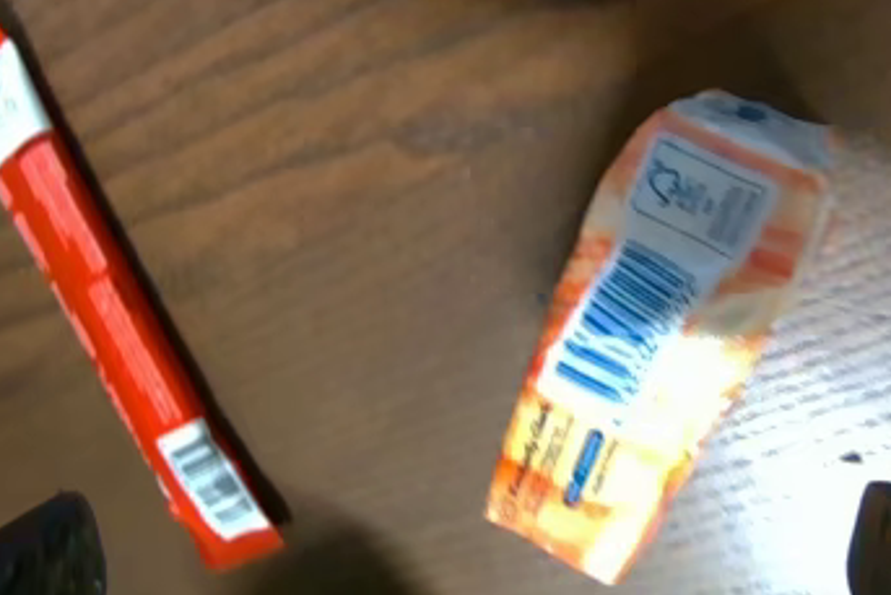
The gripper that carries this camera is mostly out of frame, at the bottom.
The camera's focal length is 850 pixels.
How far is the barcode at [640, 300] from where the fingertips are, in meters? about 0.046 m
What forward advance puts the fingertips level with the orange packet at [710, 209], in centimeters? about 3.4 cm
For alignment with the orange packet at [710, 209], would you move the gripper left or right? right
